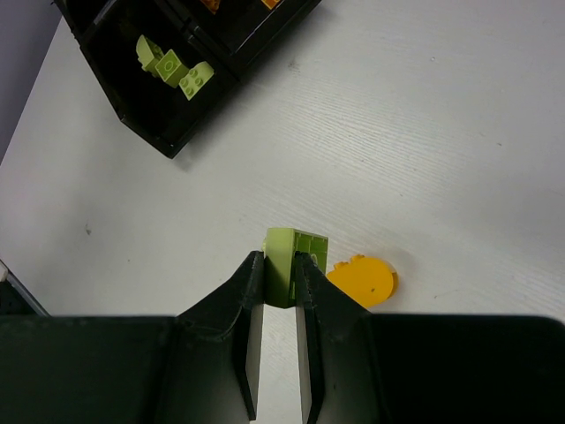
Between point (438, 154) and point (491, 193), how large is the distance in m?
0.053

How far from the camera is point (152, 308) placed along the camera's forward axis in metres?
0.415

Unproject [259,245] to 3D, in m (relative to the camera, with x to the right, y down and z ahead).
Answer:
(-0.020, 0.036, 0.363)

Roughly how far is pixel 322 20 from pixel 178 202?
261 millimetres

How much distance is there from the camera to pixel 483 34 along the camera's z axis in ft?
0.976

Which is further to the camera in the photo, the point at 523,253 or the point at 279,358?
the point at 279,358

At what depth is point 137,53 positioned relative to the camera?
457 mm

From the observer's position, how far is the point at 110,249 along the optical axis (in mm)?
461

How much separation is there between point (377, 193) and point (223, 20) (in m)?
0.291

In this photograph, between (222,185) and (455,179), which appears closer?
(455,179)

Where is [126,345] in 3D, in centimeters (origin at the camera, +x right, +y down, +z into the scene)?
(-1.4, 1.3, 3.2)

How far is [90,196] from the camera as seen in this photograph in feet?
1.622

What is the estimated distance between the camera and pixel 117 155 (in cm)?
48.1

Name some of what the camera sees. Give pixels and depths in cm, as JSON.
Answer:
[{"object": "yellow-green brick", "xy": [299, 246], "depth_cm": 14.4}]

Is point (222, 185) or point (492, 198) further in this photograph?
point (222, 185)

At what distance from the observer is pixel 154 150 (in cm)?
45.1

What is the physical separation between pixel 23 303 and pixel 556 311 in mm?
655

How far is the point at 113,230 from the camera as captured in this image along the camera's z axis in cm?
46.3
